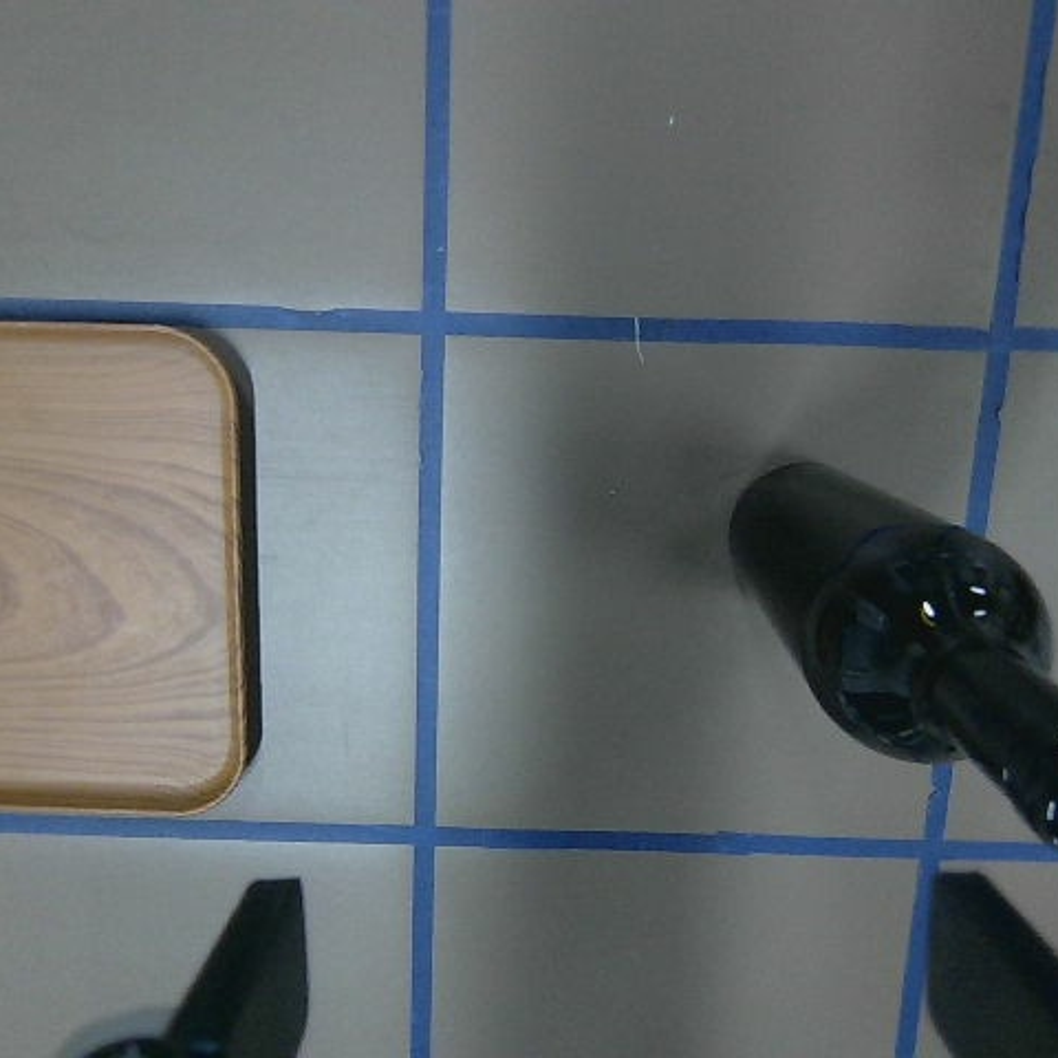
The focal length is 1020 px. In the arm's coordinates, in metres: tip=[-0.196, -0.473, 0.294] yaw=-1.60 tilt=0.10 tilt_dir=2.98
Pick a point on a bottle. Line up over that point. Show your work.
Bottle: at (913, 627)
Where the gripper would land: (567, 523)
Offset right in the image ≈ 0.093 m
Offset up in the image ≈ 0.004 m
Image right, in the arm's axes = (cos(yaw), sin(yaw)) = (cos(-1.60), sin(-1.60)) = (-0.029, -1.000)
Image up, in the arm's axes = (-sin(yaw), cos(yaw)) = (1.000, -0.029)
Move = offset right × image right + offset up × image up = 0.093 × (-0.029, -1.000) + 0.004 × (1.000, -0.029) = (0.001, -0.093) m
Target = tip + move = (-0.196, -0.473) + (0.001, -0.093) = (-0.195, -0.566) m
Distance to move = √(0.001² + (-0.093)²) = 0.093 m
Lined up to begin with (within 0.02 m)? 0.093 ≥ 0.02, so no
